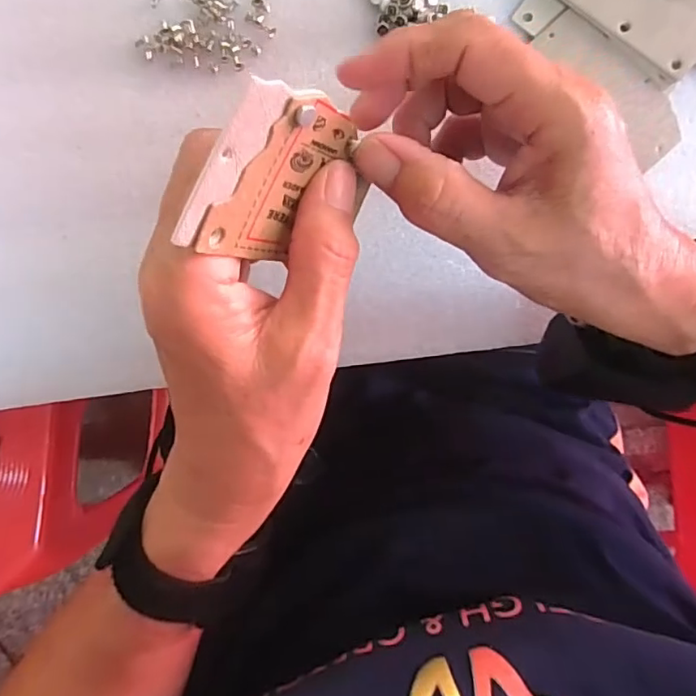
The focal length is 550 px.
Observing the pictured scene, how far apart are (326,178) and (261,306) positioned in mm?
47

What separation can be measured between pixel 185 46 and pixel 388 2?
10.2 centimetres

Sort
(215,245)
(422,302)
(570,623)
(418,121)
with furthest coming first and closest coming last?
(422,302) > (570,623) > (418,121) > (215,245)

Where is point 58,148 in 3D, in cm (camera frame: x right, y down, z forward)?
(-14.2, -10.0, 24.9)

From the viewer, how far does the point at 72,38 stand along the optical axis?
239 millimetres

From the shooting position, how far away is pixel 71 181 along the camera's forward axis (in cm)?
25.3

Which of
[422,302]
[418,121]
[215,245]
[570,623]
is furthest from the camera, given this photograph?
[422,302]

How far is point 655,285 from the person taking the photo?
0.598ft

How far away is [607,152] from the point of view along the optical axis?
161mm

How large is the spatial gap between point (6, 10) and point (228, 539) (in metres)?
0.261

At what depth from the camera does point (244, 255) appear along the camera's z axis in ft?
0.559

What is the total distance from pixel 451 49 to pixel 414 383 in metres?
0.313

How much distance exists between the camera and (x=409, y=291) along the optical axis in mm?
274

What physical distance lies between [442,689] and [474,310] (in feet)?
0.499

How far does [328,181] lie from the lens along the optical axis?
17.2 centimetres

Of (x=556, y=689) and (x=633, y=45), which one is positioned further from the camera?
(x=633, y=45)

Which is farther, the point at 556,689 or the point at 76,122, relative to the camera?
the point at 76,122

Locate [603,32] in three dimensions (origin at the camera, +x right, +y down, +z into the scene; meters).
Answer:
(0.125, -0.156, 0.246)

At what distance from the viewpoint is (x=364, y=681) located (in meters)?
0.228

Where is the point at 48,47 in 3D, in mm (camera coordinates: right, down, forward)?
(-147, -149, 239)

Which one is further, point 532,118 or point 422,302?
point 422,302

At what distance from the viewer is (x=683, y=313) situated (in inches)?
7.49

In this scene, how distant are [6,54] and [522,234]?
254 mm
